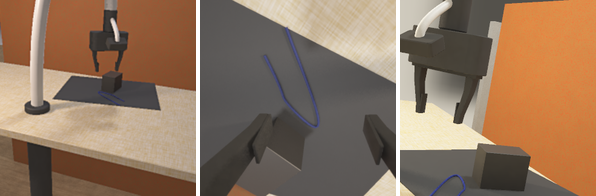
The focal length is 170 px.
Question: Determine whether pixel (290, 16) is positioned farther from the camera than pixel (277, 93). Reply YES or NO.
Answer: NO

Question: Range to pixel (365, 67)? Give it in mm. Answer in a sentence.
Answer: From where the picture was taken, pixel (365, 67) is about 226 millimetres away.

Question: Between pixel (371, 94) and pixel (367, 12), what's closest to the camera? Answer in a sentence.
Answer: For pixel (371, 94) versus pixel (367, 12), closer to the camera is pixel (367, 12).

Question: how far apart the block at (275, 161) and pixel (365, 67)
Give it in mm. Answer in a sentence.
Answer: Between the block at (275, 161) and pixel (365, 67), the distance is 178 millimetres.

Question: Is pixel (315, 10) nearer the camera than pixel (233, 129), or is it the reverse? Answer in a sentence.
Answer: For pixel (315, 10) versus pixel (233, 129), closer to the camera is pixel (315, 10).

